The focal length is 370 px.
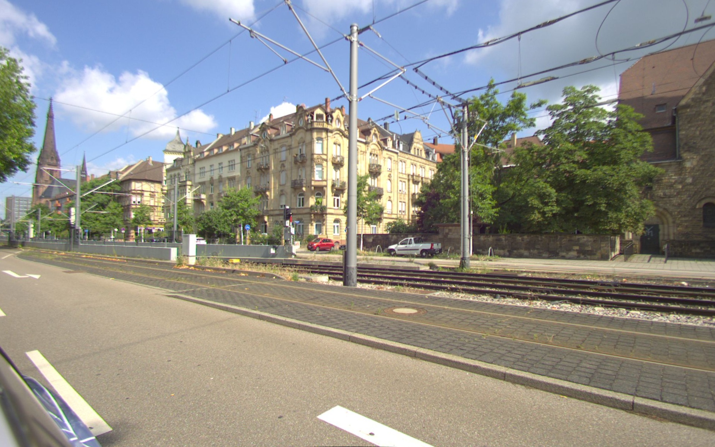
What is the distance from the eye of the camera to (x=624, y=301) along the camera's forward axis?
886 cm

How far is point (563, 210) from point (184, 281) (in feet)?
79.6

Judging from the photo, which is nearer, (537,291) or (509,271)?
(537,291)

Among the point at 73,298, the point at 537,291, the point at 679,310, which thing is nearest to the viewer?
the point at 679,310

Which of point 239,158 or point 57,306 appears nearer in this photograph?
point 57,306

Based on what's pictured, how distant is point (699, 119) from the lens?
26.3 m

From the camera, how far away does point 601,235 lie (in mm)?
24362

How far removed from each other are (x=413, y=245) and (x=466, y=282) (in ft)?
51.8

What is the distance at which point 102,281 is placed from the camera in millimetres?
11604

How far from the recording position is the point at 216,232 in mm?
56571

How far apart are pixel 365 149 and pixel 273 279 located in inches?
1905

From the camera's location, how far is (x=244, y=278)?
12214 millimetres

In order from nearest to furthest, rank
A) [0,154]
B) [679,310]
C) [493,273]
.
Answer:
[679,310], [493,273], [0,154]

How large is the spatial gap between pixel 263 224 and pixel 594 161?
46.2 m

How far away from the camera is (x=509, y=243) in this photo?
28.2 meters

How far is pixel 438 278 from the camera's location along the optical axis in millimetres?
14281

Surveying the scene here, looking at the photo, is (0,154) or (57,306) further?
(0,154)

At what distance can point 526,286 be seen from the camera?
1186cm

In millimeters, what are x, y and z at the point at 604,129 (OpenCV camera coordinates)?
(17290, -6148, 25428)

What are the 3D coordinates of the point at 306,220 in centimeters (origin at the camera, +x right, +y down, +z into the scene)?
(-636, -26, 5179)

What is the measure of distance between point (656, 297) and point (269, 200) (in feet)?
173

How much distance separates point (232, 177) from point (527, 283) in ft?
197

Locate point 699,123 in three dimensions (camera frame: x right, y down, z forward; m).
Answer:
(24.64, -6.79, 26.35)
